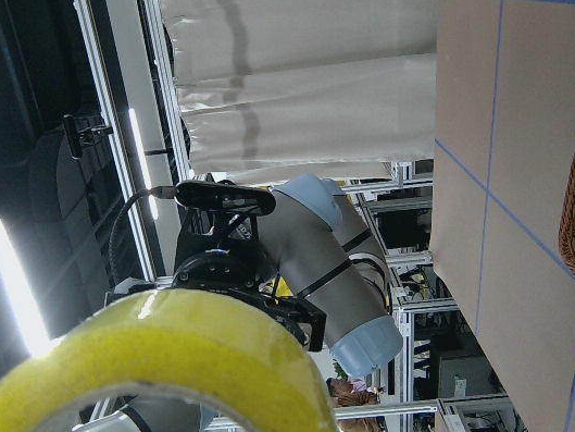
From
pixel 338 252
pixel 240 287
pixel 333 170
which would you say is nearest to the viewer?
pixel 240 287

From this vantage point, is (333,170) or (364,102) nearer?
(364,102)

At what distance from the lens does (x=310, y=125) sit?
6.699 ft

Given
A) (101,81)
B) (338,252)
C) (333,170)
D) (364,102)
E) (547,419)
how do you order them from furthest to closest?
1. (333,170)
2. (364,102)
3. (101,81)
4. (547,419)
5. (338,252)

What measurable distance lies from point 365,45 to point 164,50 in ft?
2.525

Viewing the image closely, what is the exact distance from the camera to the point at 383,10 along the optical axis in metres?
1.842

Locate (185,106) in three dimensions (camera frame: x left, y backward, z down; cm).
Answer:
(41.2, -201.1, -44.3)

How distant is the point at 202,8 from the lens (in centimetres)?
186.7

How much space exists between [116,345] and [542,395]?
101.7cm

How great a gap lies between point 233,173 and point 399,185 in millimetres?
727

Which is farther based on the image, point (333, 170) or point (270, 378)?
point (333, 170)

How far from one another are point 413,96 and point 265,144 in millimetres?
616

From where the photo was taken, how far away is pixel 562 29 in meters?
0.757

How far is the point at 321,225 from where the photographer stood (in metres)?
0.535

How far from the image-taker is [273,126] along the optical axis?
6.730 ft

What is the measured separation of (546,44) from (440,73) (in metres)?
0.557

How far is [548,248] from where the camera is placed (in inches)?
34.27

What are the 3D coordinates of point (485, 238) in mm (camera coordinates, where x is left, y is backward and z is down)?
(-450, -1155, 52)

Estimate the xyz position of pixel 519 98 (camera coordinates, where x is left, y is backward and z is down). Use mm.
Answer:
(-422, -925, -214)

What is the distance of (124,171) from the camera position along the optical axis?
146.7cm

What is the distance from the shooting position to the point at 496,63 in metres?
1.003

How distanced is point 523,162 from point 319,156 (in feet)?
3.996

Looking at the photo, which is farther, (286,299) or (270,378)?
(286,299)
